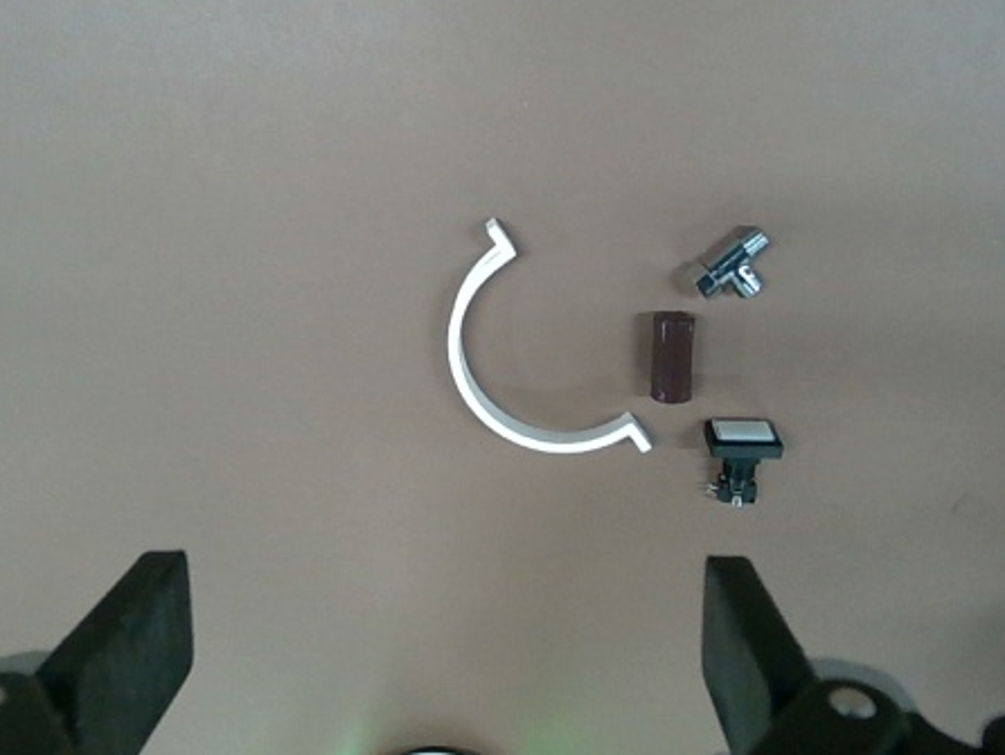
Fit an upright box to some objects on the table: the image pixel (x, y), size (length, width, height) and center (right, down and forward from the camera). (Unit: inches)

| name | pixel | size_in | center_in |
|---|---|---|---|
| white curved plastic handle | [566, 442] | [7.6, 3.7, 0.9] | [0.6, -0.3, 24.9] |

